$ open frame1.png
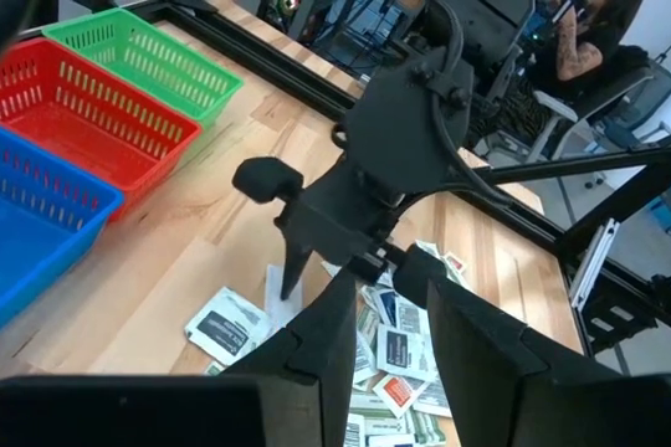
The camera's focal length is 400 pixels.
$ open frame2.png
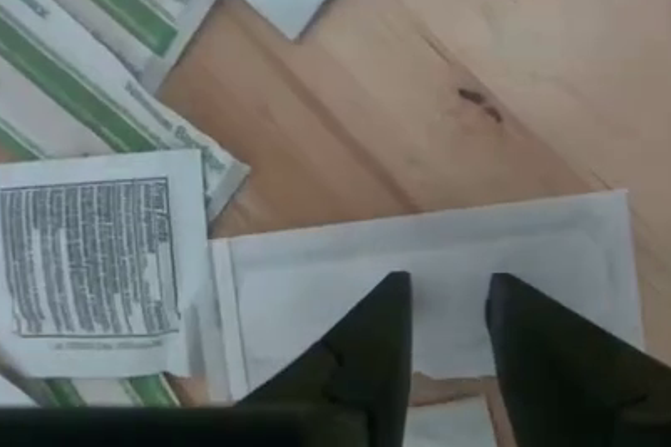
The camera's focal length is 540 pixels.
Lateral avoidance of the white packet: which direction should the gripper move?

right

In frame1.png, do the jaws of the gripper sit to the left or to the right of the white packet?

right

